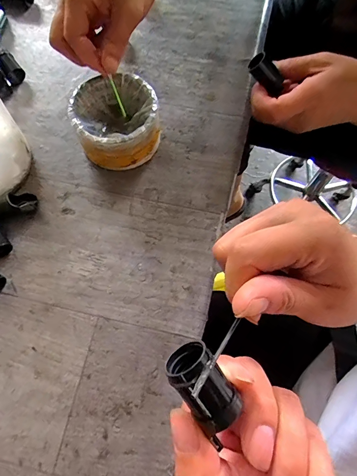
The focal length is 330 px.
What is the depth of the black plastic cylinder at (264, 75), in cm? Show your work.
Endpoints: (252, 58), (282, 92)
True size ≈ 4.3 cm
Size in the image = √((282 − 252)² + (92 − 58)²) = 45 px
Depth = focal length × true size ÷ size in the image = 330 × 4.3 ÷ 45 = 31.5 cm
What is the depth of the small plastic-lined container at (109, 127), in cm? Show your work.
Endpoints: (118, 72), (118, 171)
True size ≈ 10.2 cm
Size in the image = 171 − 72 = 99 px
Depth = focal length × true size ÷ size in the image = 330 × 10.2 ÷ 99 = 34.0 cm
